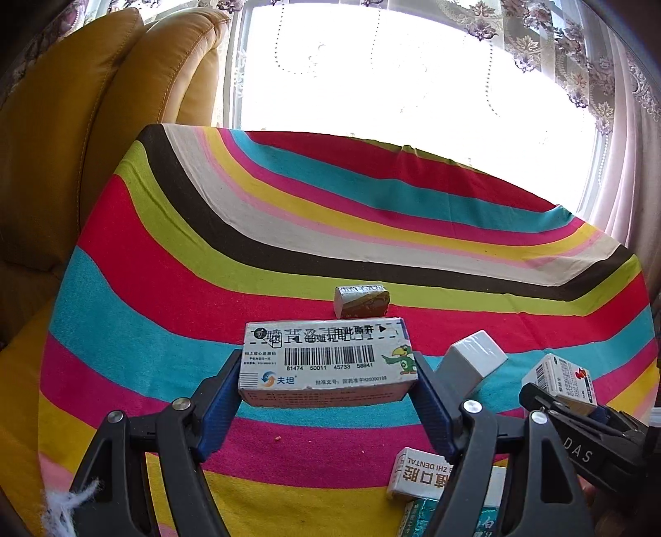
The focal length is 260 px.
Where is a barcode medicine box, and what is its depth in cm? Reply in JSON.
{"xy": [326, 364], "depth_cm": 9.9}
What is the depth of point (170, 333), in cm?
18.8
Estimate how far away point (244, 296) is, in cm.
24.5
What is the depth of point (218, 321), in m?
0.212
